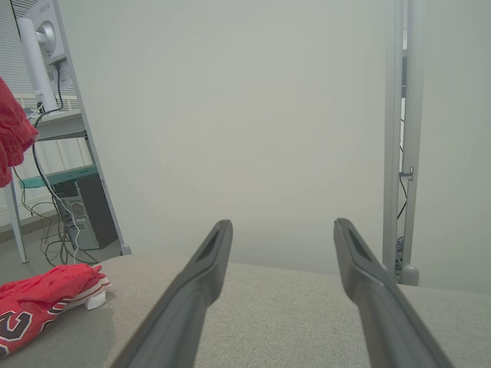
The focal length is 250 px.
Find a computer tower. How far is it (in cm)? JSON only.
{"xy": [81, 192], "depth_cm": 143.9}
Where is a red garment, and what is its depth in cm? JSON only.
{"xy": [7, 315], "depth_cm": 32.3}
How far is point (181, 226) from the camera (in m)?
0.849
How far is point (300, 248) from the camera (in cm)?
72.0
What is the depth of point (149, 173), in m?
0.827
